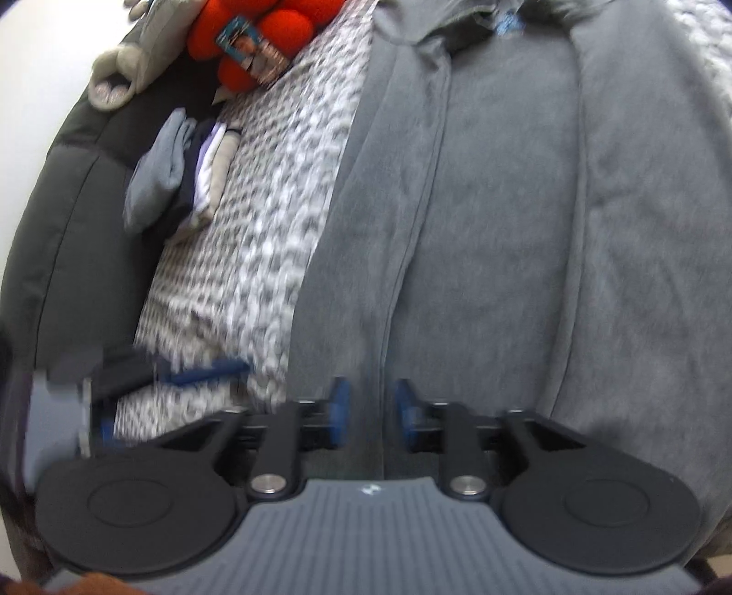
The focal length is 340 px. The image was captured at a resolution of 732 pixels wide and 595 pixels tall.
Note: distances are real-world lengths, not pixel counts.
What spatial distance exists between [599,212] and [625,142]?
0.146 feet

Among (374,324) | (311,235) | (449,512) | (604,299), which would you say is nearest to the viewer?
(449,512)

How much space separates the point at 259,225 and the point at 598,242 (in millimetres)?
292

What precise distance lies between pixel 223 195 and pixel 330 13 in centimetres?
39.5

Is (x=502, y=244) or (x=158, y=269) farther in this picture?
(x=158, y=269)

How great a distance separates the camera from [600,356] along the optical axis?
10.5 cm

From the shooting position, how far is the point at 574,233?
133 millimetres

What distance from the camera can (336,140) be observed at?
27.9 centimetres

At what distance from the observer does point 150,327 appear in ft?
1.719

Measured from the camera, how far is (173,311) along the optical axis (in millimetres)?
422

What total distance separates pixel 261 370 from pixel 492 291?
19.4cm

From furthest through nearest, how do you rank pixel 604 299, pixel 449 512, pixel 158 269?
pixel 158 269, pixel 604 299, pixel 449 512

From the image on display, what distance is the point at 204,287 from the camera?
40.2 cm

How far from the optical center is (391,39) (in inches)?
10.56

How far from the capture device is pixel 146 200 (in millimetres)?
416

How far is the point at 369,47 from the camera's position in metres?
0.304

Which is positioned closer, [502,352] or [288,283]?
[502,352]

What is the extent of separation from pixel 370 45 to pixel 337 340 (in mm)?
334

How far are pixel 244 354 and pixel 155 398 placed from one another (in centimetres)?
24.0

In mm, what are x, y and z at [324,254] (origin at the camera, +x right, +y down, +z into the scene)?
(-28, -31, 212)

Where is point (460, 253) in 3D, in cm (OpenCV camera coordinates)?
(4.3, -2.3, 15.3)

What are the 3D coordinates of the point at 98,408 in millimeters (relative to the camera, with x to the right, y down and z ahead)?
(-155, 60, 142)

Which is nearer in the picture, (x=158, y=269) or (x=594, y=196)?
(x=594, y=196)
